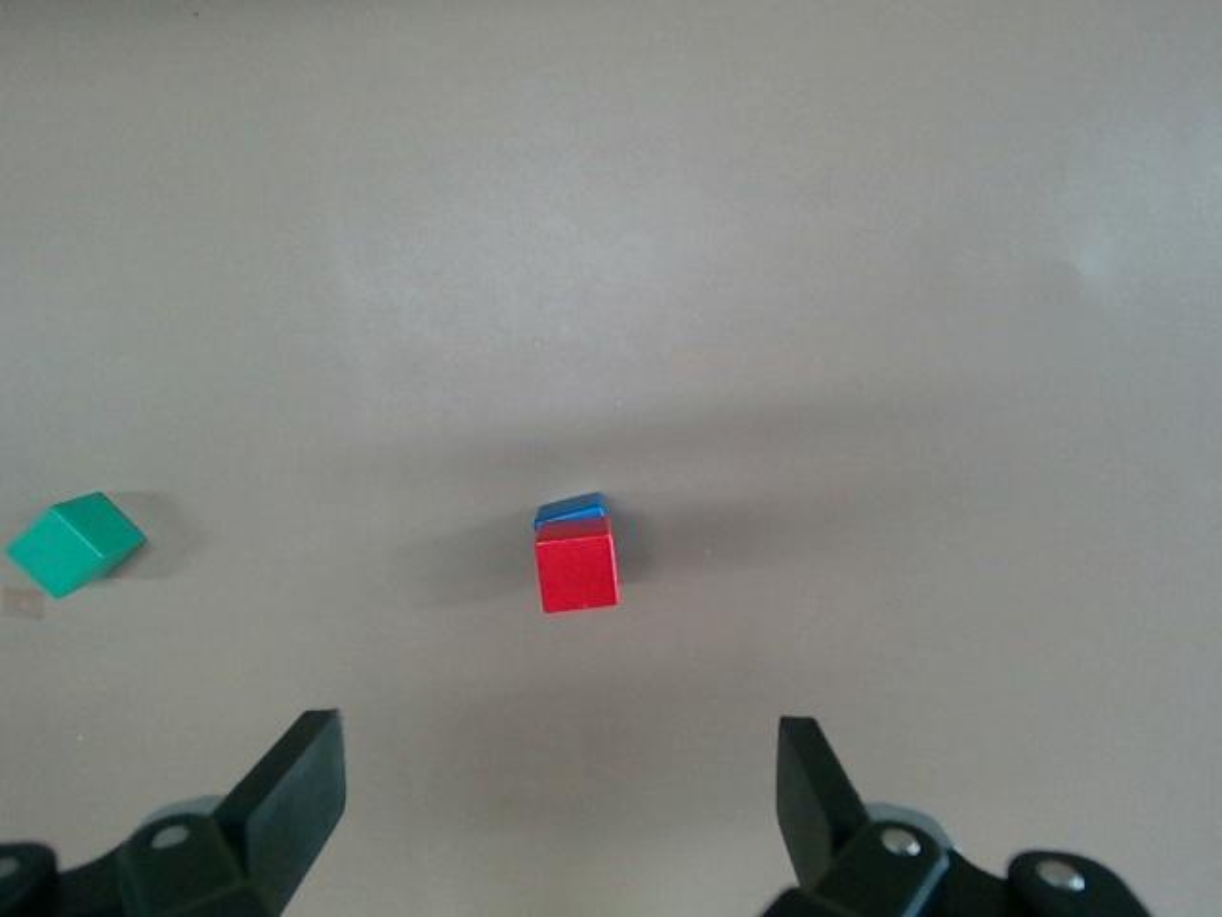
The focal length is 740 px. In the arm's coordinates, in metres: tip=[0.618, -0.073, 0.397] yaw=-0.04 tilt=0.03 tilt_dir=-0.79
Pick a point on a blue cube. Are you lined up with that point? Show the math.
Blue cube: at (571, 511)
Spot straight below the gripper: (584, 468)
Offset right in the picture: about -0.009 m
Offset up in the picture: about -0.024 m
Picture right, in the arm's axes = (cos(yaw), sin(yaw)) = (cos(-0.04), sin(-0.04)) = (0.999, -0.040)
Picture up, in the arm's axes = (-sin(yaw), cos(yaw)) = (0.040, 0.999)
Move = offset right * picture right + offset up * picture up = -0.009 * (0.999, -0.040) + (-0.024) * (0.040, 0.999) = (-0.010, -0.024) m
New position = tip + move = (0.618, -0.073) + (-0.010, -0.024) = (0.608, -0.097) m
Distance to move = sqrt((-0.010)^2 + (-0.024)^2) = 0.026 m
Lined up (within 0.02 m)? 0.026 >= 0.02, so no
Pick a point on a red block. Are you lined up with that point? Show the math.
Red block: at (575, 568)
Spot straight below the gripper: (584, 468)
Offset right in the picture: about -0.006 m
Offset up in the picture: about -0.050 m
Picture right, in the arm's axes = (cos(yaw), sin(yaw)) = (cos(-0.04), sin(-0.04)) = (0.999, -0.040)
Picture up, in the arm's axes = (-sin(yaw), cos(yaw)) = (0.040, 0.999)
Move = offset right * picture right + offset up * picture up = -0.006 * (0.999, -0.040) + (-0.050) * (0.040, 0.999) = (-0.008, -0.050) m
New position = tip + move = (0.618, -0.073) + (-0.008, -0.050) = (0.610, -0.123) m
Distance to move = sqrt((-0.008)^2 + (-0.050)^2) = 0.051 m
Lined up (within 0.02 m)? 0.051 >= 0.02, so no
